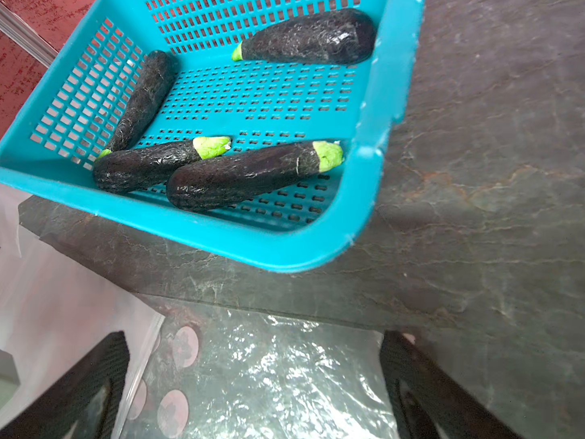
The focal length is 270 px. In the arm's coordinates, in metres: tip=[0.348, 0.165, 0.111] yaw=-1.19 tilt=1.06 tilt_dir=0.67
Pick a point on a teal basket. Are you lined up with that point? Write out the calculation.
Teal basket: at (181, 6)
Spot straight below the gripper: (322, 357)
Gap right in the image: about -0.106 m
Gap up in the image: about 0.331 m
Image right, in the arm's axes = (cos(yaw), sin(yaw)) = (cos(-1.19), sin(-1.19)) = (0.372, -0.928)
Image up, in the arm's axes = (-sin(yaw), cos(yaw)) = (0.928, 0.372)
Move = gap right * image right + gap up * image up = -0.106 * (0.372, -0.928) + 0.331 * (0.928, 0.372) = (0.268, 0.222) m
Target = tip + move = (0.348, 0.165) + (0.268, 0.222) = (0.616, 0.387) m
Length of the move = sqrt(0.268^2 + 0.222^2) = 0.348 m
Lined up (within 0.02 m)? 0.348 >= 0.02, so no
